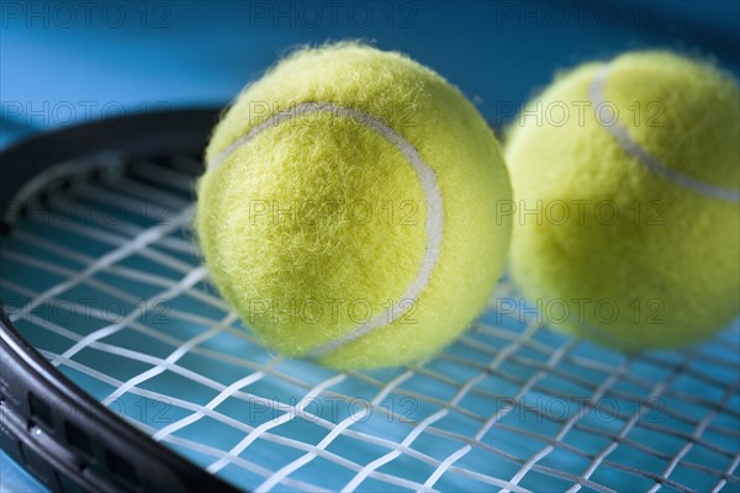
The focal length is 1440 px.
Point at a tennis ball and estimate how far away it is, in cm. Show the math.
Position in the image: (353, 208)
Endpoints: (296, 53), (410, 361)
Apparent size = sqrt((410 - 296)^2 + (361 - 53)^2) = 328 px
Actual size: about 6.7 cm
Depth = focal length * actual size / apparent size = 1440 * 6.7 / 328 = 29.4 cm
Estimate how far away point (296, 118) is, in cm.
29.6
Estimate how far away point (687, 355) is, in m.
0.350
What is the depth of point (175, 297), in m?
0.358
